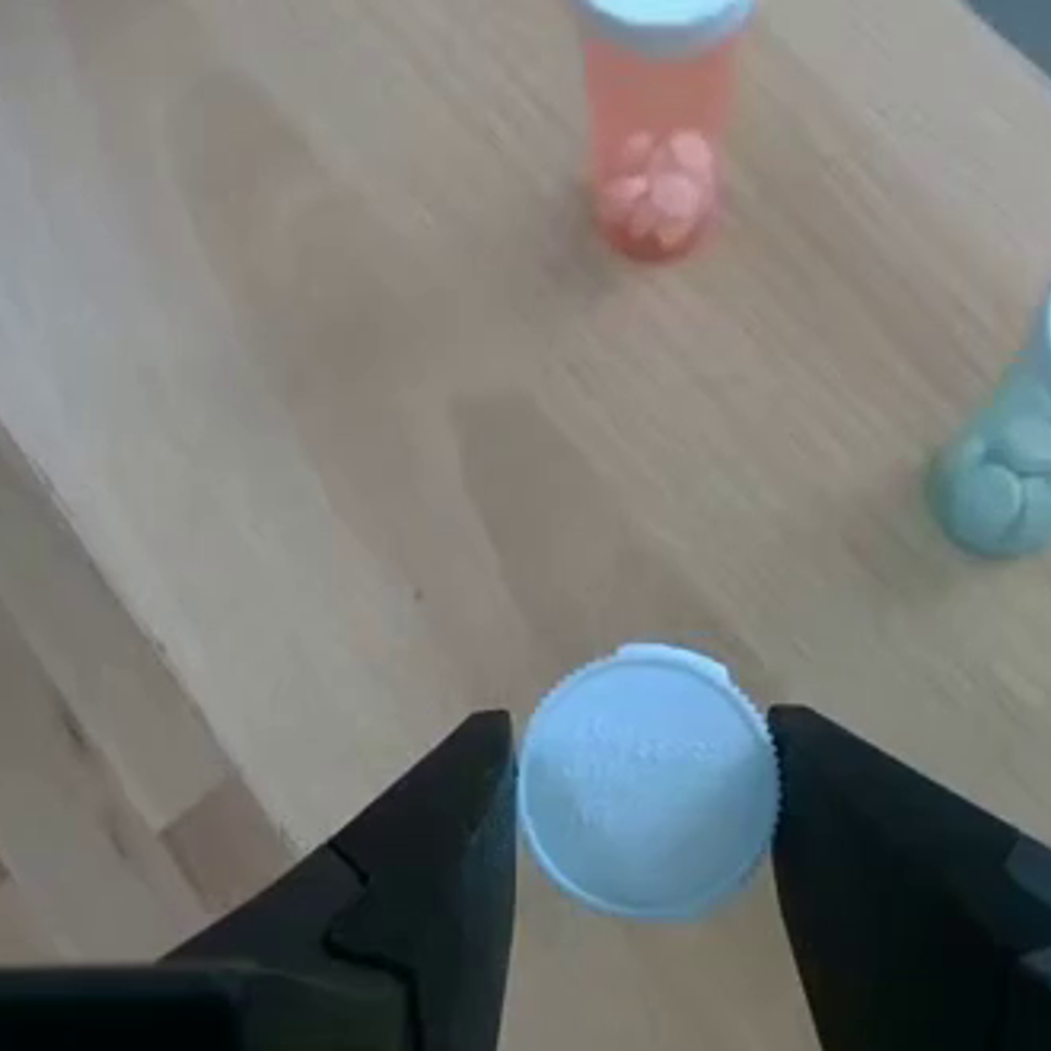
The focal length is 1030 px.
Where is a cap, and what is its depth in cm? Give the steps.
Pixel: (644, 765)
Endpoints: (648, 644), (648, 918)
Apparent span = 918 - 644 = 274 px
Actual span: about 2.6 cm
Distance from the camera = focal length * actual span / apparent span = 1030 * 2.6 / 274 = 9.8 cm
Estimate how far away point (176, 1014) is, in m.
0.035
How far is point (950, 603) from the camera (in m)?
0.170
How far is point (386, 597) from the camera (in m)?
0.178
